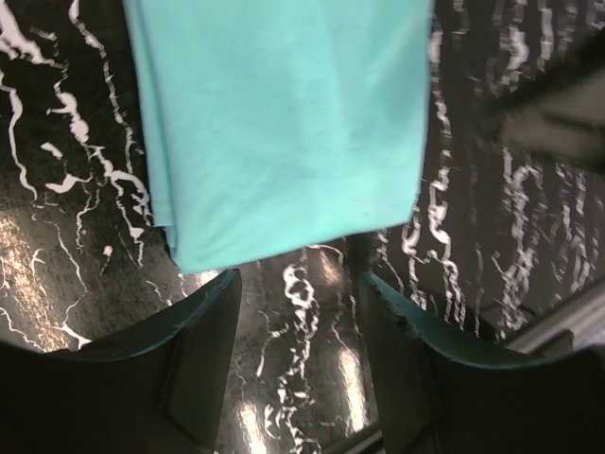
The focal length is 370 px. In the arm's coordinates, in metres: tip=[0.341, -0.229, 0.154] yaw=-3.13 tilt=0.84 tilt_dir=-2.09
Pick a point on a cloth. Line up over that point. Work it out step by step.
Cloth: pixel (285, 113)
Spot straight below the gripper: (216, 233)
Offset right in the image ~ 0.048 m
Offset up in the image ~ 0.081 m
Image right, in the arm's axes = (cos(yaw), sin(yaw)) = (cos(-3.13), sin(-3.13)) = (-1.000, -0.012)
Image up, in the arm's axes = (-sin(yaw), cos(yaw)) = (0.012, -1.000)
Move = offset right * image right + offset up * image up = 0.048 * (-1.000, -0.012) + 0.081 * (0.012, -1.000) = (-0.047, -0.082) m
New position = tip + move = (0.341, -0.229) + (-0.047, -0.082) = (0.294, -0.311) m
Distance to move = sqrt((-0.047)**2 + (-0.082)**2) = 0.095 m
Lined up to begin with (within 0.02 m)? 0.095 >= 0.02, so no
